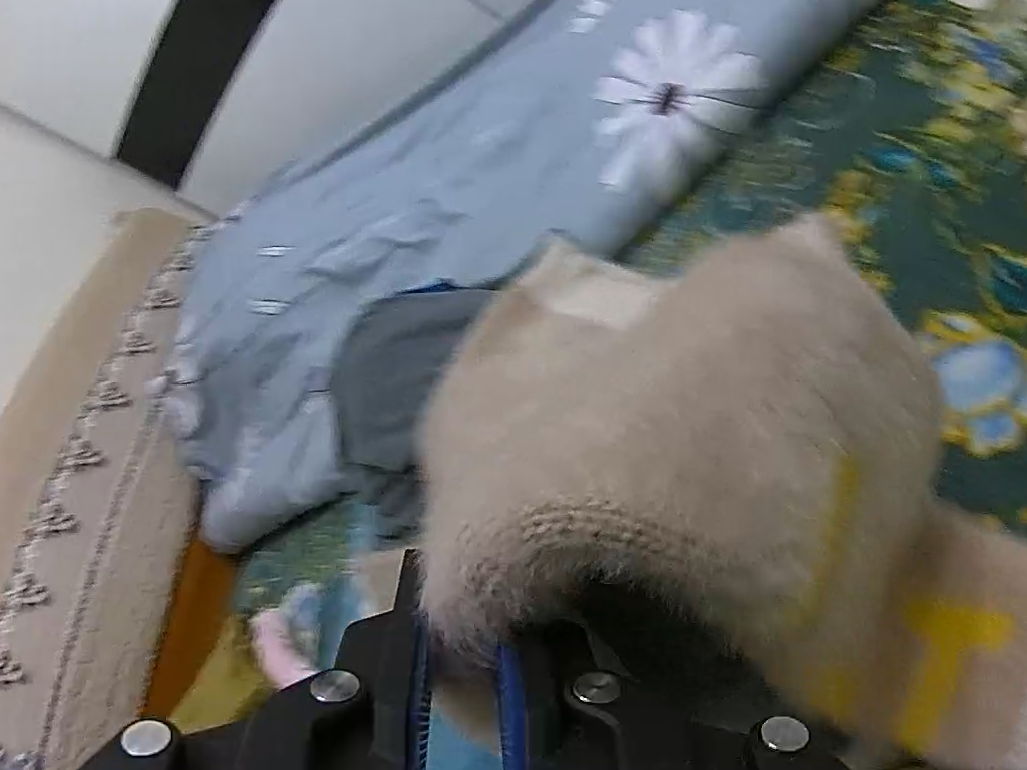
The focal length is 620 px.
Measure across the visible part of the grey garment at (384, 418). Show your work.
True size ≈ 22.0 cm
Opposite edges: (359, 496), (426, 291)
Size in pixels = √((426 - 359)² + (496 - 291)²) = 216 px
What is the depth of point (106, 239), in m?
1.62
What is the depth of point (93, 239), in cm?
159.3
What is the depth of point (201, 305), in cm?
116.7
